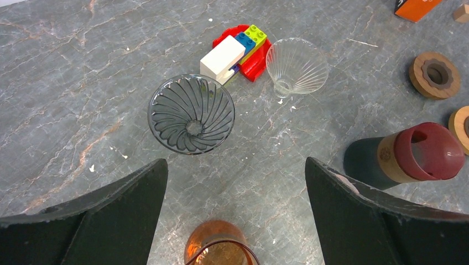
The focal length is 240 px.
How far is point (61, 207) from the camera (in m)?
0.078
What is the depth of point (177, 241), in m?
0.338
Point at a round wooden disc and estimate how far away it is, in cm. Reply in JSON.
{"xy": [432, 92], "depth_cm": 44.5}
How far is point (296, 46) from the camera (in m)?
0.406
